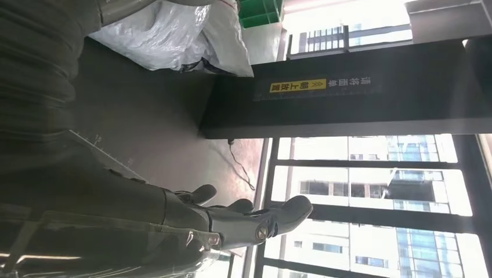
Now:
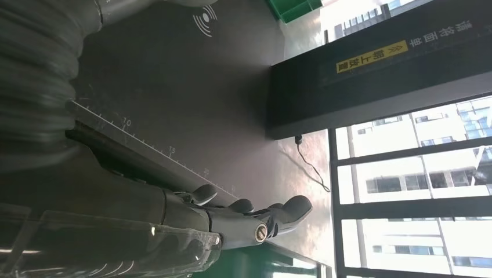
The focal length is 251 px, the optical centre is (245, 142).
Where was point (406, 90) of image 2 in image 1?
[316, 121]
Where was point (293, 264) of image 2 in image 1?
hidden
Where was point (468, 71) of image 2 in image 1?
[360, 117]
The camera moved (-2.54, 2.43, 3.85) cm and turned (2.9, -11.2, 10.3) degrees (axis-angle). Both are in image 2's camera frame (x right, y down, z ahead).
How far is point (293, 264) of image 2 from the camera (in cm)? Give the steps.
Match in image 1: hidden, so can't triangulate
Estimated depth ≈ 53.2 cm
